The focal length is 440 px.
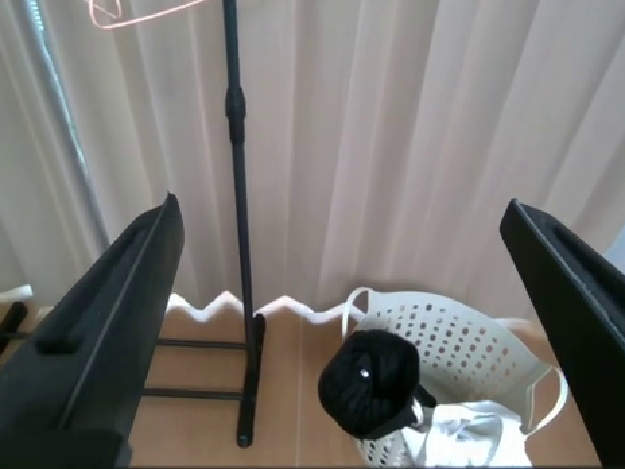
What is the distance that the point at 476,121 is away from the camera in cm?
98.6

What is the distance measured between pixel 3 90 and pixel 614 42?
50.62 inches

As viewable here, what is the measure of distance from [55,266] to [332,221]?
2.722ft

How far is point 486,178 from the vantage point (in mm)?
1086

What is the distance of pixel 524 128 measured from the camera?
993 mm

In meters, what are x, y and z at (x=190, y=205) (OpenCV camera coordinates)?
(-0.317, -0.075, 1.144)

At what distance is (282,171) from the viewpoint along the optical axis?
3.669 feet

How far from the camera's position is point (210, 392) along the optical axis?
1.197 metres

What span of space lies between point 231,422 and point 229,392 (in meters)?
0.078

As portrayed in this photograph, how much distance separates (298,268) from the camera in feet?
4.398

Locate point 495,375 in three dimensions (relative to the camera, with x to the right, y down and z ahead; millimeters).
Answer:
(449, 346, 1069)

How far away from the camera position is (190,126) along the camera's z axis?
1017 millimetres

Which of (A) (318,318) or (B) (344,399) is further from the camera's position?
(A) (318,318)

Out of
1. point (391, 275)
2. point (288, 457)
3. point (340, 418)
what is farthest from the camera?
point (391, 275)

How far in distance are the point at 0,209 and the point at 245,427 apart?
2.741ft

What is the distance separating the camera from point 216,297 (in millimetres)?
1409

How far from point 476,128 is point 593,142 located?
0.927ft

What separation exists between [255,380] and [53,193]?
73.6cm

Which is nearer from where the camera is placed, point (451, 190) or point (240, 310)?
point (451, 190)

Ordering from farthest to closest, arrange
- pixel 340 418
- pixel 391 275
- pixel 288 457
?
pixel 391 275 > pixel 288 457 > pixel 340 418

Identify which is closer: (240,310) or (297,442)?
(297,442)

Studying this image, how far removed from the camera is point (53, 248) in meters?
1.248

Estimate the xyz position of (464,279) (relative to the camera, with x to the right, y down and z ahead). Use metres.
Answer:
(0.469, 0.140, 1.351)
